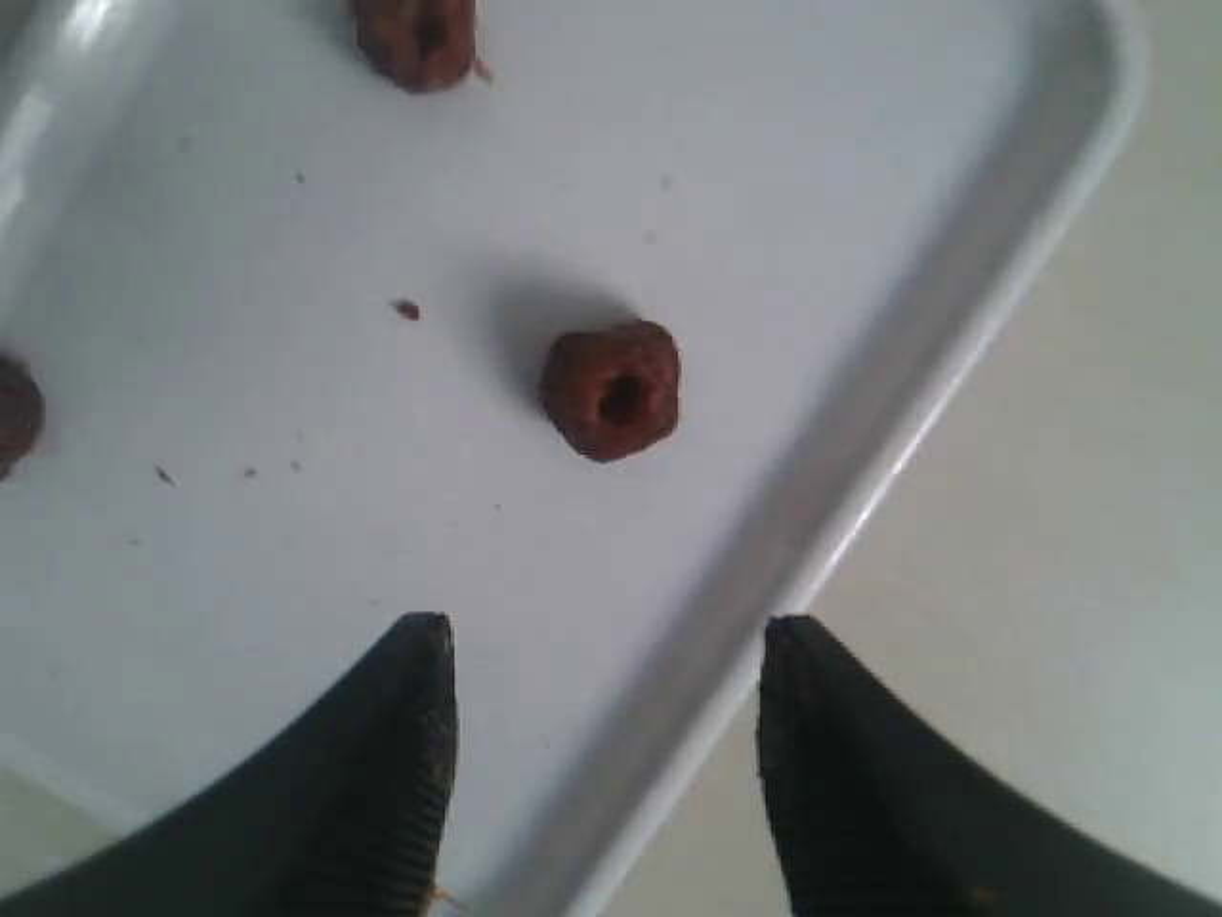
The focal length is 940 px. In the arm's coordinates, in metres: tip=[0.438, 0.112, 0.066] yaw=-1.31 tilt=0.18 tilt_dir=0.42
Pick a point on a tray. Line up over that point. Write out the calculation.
Tray: pixel (825, 186)
Where the gripper would land: (610, 495)
Gap right in the image ≈ 0.044 m
Gap up in the image ≈ 0.067 m
Image right, in the arm's axes = (cos(yaw), sin(yaw)) = (cos(-1.31), sin(-1.31)) = (0.258, -0.966)
Image up, in the arm's axes = (-sin(yaw), cos(yaw)) = (0.966, 0.258)
Move = gap right × image right + gap up × image up = 0.044 × (0.258, -0.966) + 0.067 × (0.966, 0.258) = (0.076, -0.025) m
Goal = tip + move = (0.438, 0.112) + (0.076, -0.025) = (0.514, 0.087) m
Distance to move = √(0.076² + (-0.025)²) = 0.080 m
Already lined up (within 0.02 m)? 0.080 ≥ 0.02, so no
